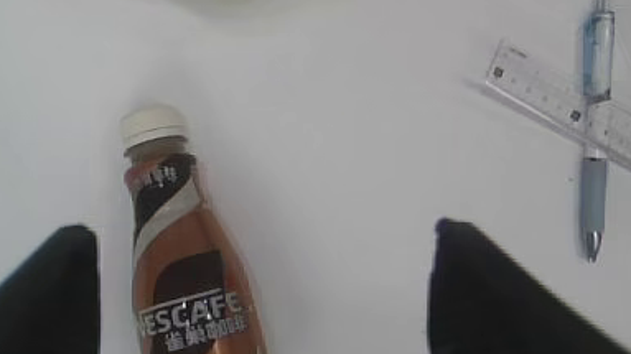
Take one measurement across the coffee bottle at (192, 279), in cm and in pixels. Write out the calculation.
True size ≈ 5.5 cm
Edges: (132, 294), (244, 268)
Size in pixels = √((244 - 132)² + (294 - 268)²) = 115 px
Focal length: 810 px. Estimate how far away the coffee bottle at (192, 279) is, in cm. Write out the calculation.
Distance from the camera = focal length · true size / size in pixels = 810 · 5.5 / 115 = 38.7 cm
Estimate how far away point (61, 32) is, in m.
0.441
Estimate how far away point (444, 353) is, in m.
0.112
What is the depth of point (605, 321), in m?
0.442
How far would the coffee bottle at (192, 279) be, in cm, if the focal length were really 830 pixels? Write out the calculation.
Distance from the camera = focal length · true size / size in pixels = 830 · 5.5 / 115 = 39.7 cm
